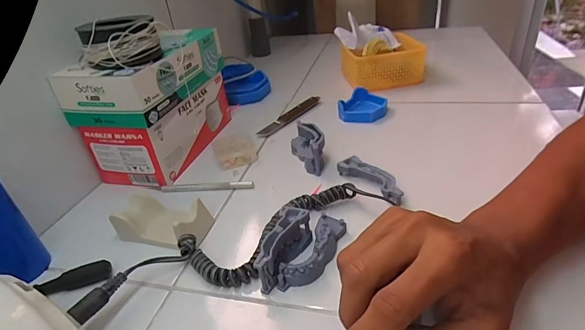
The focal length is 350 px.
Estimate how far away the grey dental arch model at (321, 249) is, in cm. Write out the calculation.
Edges: (341, 219), (282, 291)
Real size across the view ~ 8.4 cm
Size in the image = sqrt((341 - 282)**2 + (291 - 219)**2) = 93 px
Depth = focal length * real size / size in the image = 350 * 8.4 / 93 = 31.6 cm
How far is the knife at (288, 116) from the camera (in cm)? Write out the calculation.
Edges: (258, 136), (319, 97)
Real size across the view ~ 11.7 cm
Size in the image = sqrt((319 - 258)**2 + (136 - 97)**2) = 72 px
Depth = focal length * real size / size in the image = 350 * 11.7 / 72 = 56.9 cm
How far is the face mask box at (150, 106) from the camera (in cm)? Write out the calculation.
Edges: (66, 120), (223, 60)
Real size across the view ~ 23.3 cm
Size in the image = sqrt((223 - 66)**2 + (120 - 60)**2) = 168 px
Depth = focal length * real size / size in the image = 350 * 23.3 / 168 = 48.5 cm
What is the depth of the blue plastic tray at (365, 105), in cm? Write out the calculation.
Edges: (337, 105), (387, 105)
Real size across the view ~ 8.0 cm
Size in the image = 387 - 337 = 50 px
Depth = focal length * real size / size in the image = 350 * 8.0 / 50 = 56.0 cm
